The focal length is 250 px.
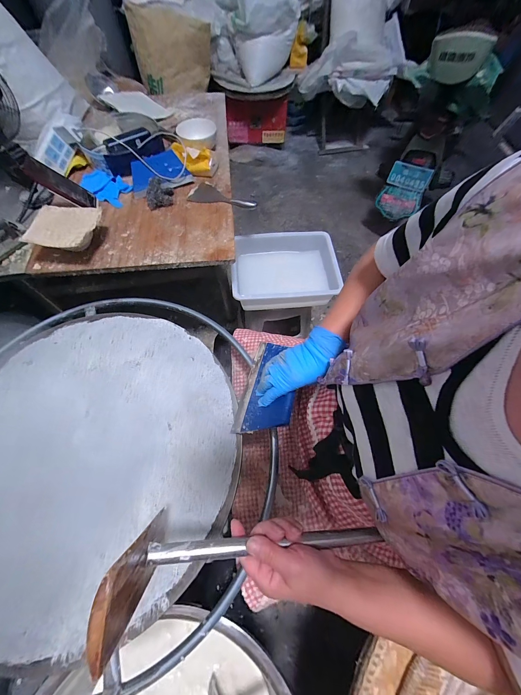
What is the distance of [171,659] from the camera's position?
15.17 inches

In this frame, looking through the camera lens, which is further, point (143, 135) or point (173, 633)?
point (143, 135)

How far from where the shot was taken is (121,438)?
18.79 inches

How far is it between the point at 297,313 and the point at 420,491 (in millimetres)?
763

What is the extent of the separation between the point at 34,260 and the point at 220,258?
1.702 ft

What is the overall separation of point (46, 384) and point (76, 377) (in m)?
0.055

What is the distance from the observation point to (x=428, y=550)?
22.6 cm

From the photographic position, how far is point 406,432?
241mm

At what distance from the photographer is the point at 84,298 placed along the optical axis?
978 millimetres

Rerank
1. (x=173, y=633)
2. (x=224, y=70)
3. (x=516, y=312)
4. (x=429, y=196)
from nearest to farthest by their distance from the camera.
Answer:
1. (x=516, y=312)
2. (x=173, y=633)
3. (x=429, y=196)
4. (x=224, y=70)

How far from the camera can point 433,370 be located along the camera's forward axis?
0.722 ft

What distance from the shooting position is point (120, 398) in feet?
1.669

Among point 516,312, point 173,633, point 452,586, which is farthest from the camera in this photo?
point 173,633

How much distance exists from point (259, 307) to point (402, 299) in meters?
0.636

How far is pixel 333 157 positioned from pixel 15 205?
1.828 m

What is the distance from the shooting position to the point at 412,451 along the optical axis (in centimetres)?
23.4

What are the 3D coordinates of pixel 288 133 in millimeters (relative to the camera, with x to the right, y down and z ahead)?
(196, -1516, 1790)

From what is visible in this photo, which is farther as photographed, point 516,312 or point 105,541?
point 105,541

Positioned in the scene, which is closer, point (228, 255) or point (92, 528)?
point (92, 528)

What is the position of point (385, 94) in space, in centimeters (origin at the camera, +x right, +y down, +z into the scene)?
(70.3, -142.7, 142.0)

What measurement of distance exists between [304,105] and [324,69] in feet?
0.941

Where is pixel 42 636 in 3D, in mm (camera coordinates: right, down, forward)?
(-314, 416, 363)

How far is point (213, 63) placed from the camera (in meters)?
1.682
